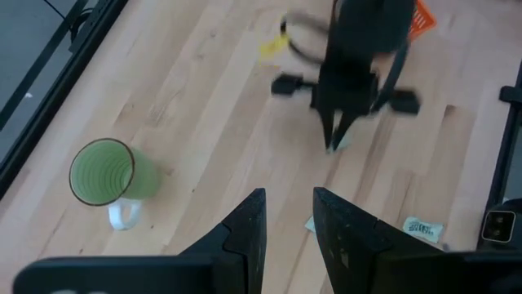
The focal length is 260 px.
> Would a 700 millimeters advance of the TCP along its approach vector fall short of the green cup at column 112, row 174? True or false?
False.
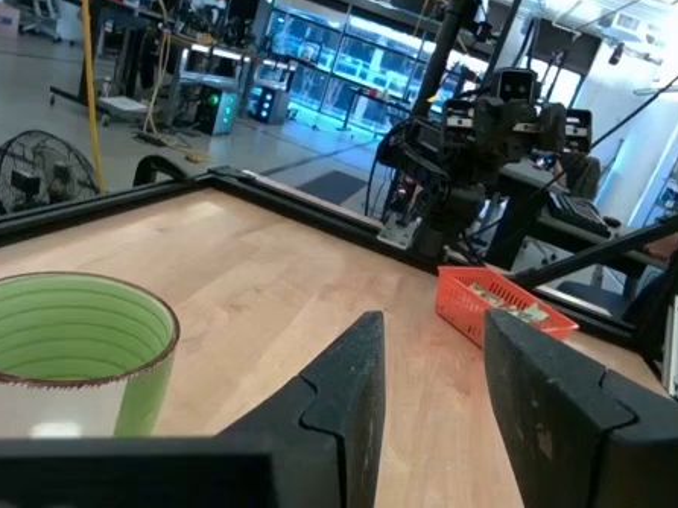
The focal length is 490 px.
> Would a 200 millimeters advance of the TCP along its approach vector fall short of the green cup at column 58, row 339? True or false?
False.
